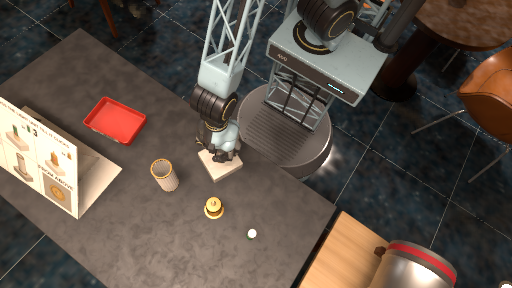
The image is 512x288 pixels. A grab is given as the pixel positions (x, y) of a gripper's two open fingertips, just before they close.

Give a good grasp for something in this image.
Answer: [[151, 179], [175, 165]]

